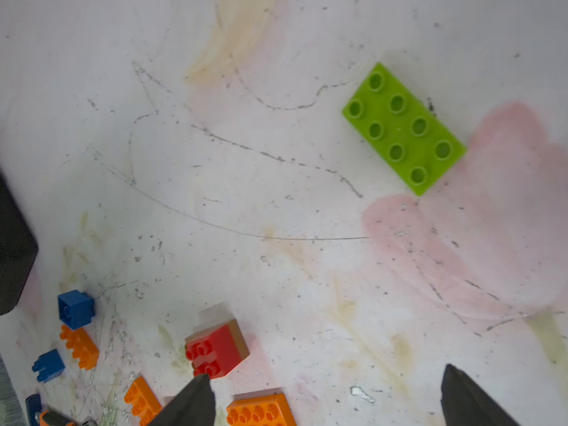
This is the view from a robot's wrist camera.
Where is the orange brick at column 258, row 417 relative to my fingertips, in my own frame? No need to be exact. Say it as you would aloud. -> six centimetres to the left, fourteen centimetres down and eight centimetres forward
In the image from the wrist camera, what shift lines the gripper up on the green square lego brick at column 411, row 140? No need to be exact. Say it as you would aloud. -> four centimetres to the right and six centimetres up
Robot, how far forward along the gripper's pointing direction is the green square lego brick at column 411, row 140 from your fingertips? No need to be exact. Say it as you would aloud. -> nine centimetres
